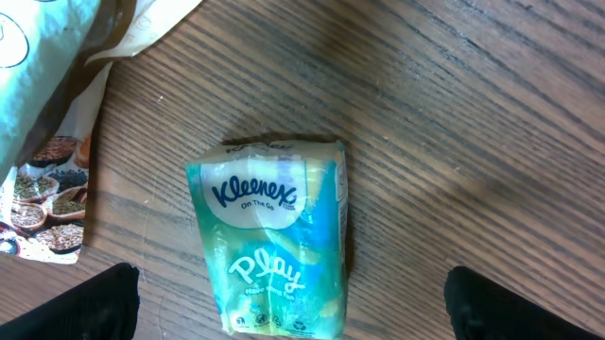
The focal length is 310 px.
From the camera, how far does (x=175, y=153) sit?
0.131 m

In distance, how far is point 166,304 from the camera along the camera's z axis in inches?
6.46

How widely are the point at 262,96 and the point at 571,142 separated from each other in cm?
10.7

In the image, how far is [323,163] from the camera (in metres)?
0.094

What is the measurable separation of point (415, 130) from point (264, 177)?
56 millimetres

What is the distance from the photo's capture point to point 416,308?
5.26 inches

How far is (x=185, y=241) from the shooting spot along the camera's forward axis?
0.146 metres

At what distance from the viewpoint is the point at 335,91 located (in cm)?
11.0

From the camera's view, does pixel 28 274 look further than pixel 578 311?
Yes

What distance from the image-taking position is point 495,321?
0.072 m

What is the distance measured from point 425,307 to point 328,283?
5.6cm

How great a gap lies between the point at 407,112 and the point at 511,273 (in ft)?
0.254

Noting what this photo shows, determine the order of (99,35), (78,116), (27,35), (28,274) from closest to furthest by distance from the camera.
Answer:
(27,35) → (99,35) → (78,116) → (28,274)

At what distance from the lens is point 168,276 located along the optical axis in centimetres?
15.6

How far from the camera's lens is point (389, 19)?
99 millimetres

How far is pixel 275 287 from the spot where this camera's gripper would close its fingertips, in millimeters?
22

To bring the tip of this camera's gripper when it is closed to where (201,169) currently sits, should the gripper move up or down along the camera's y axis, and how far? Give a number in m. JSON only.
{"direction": "up", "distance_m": 0.035}

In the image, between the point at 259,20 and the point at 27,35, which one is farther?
the point at 259,20

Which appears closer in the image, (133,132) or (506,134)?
(506,134)

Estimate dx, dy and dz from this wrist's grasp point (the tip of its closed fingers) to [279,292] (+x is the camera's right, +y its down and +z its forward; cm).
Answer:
(-0.7, 1.1, 1.8)

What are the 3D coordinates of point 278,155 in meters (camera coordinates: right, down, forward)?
(-0.007, -0.004, 0.098)

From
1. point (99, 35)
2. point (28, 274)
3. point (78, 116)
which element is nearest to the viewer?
point (99, 35)

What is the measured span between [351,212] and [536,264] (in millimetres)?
73

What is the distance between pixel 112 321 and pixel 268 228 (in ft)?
0.166

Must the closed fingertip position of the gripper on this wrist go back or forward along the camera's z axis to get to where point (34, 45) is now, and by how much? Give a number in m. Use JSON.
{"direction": "back", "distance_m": 0.018}

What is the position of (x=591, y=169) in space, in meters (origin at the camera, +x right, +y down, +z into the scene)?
(0.098, 0.000, 0.102)

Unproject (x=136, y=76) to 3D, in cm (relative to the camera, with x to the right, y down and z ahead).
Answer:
(-6.6, -3.7, 12.2)
